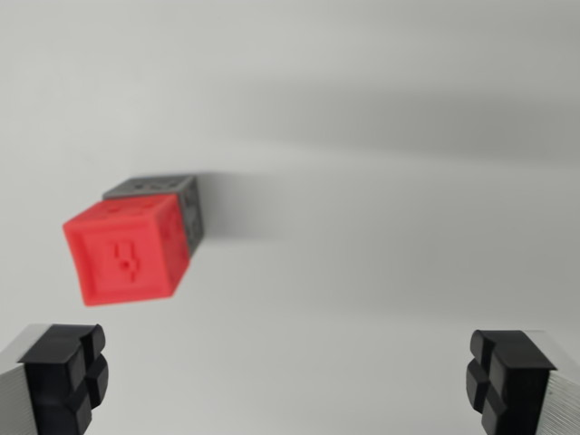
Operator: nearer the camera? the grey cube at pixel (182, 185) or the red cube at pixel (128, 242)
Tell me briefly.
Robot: Going with the red cube.
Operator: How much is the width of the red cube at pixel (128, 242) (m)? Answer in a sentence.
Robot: It's about 0.071 meters across.
